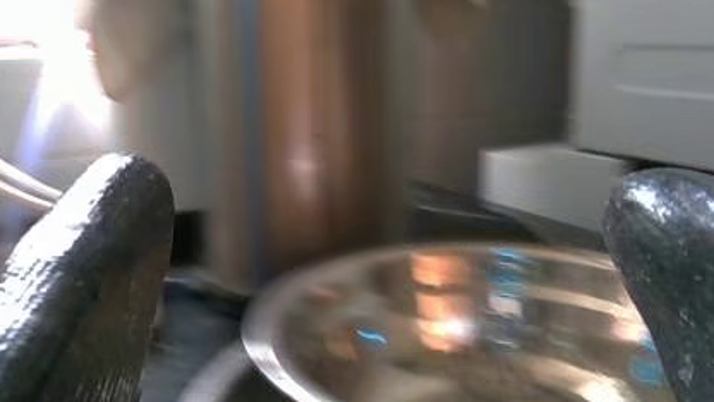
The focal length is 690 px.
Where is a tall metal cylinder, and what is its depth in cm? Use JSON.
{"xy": [280, 16], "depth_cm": 32.6}
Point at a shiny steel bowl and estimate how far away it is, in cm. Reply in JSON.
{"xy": [399, 342], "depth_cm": 23.5}
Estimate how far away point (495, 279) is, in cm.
24.5
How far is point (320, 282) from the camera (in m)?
0.229
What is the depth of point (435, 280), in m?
0.243
